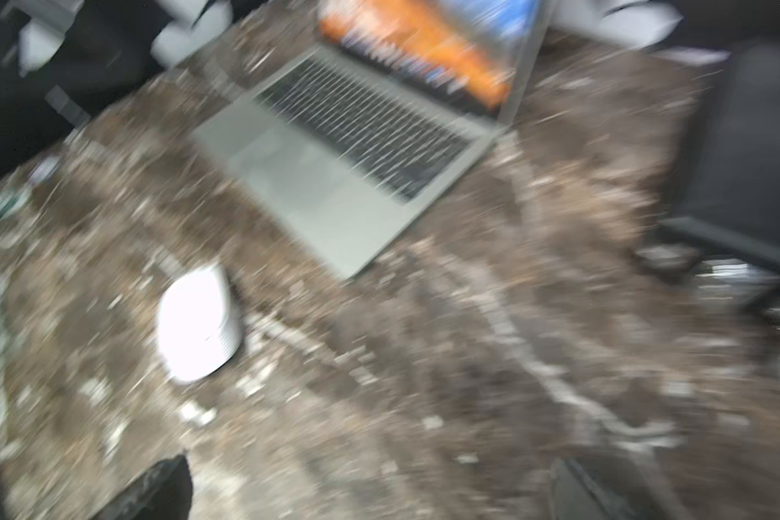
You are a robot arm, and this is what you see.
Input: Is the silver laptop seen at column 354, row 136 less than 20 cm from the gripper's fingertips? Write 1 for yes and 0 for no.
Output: 0
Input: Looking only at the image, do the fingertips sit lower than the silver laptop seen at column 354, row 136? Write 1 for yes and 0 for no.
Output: 1
